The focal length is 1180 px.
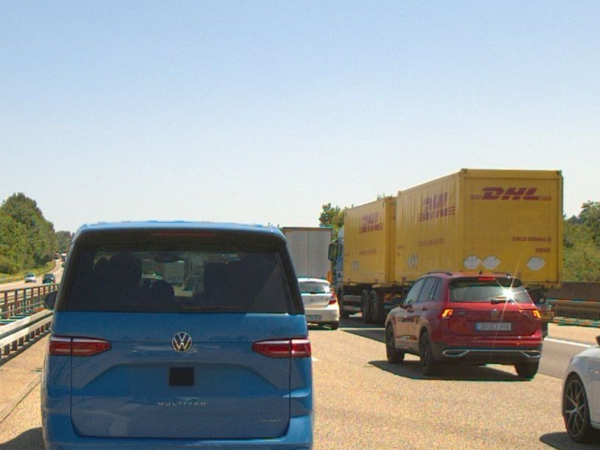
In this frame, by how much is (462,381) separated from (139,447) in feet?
36.9

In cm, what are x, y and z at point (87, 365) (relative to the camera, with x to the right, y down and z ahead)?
(-138, 88, 757)

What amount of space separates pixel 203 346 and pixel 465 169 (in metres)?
22.3

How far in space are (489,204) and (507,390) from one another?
13.1 meters

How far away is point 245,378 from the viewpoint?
25.3 feet

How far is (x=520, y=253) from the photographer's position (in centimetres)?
2938

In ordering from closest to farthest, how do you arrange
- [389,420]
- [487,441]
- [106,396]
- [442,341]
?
1. [106,396]
2. [487,441]
3. [389,420]
4. [442,341]

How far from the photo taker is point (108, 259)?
7.68m

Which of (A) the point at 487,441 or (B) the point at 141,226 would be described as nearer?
(B) the point at 141,226

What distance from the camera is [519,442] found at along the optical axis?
11.4 meters

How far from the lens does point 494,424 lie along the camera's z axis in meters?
12.7

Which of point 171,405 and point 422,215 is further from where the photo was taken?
point 422,215

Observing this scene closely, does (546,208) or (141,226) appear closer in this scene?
(141,226)

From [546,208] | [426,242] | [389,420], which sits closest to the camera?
[389,420]

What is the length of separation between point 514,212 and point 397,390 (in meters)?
14.0

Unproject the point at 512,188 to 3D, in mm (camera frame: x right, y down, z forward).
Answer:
(5163, -825, 29434)

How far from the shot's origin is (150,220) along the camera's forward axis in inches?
323

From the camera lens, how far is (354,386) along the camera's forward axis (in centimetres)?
1666

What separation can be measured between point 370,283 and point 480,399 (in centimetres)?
2914

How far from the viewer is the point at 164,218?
27.2ft

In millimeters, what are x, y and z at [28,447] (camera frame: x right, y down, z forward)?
(-2412, 1890, 10242)

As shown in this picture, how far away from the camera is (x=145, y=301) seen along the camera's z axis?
7754mm

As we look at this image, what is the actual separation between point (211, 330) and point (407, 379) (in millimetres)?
10826
